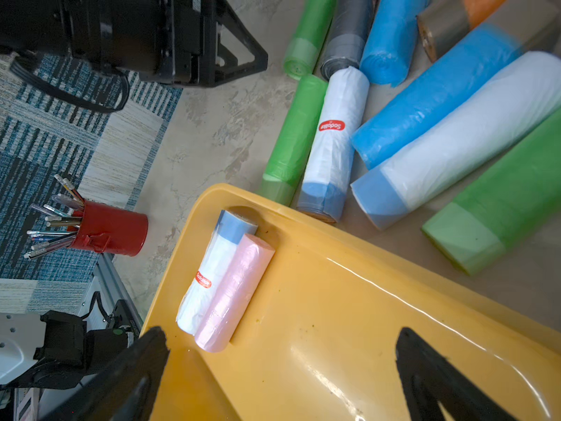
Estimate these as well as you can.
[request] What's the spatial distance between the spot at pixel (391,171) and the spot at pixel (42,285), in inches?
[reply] About 32.3in, straight-line.
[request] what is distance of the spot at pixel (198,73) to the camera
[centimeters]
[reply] Maybe 18.9cm.
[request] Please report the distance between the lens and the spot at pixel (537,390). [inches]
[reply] Depth: 5.7in.
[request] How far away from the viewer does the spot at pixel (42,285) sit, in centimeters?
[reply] Approximately 59.1cm.
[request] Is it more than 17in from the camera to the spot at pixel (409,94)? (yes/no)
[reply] no
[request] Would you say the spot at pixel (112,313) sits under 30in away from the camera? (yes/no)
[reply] yes
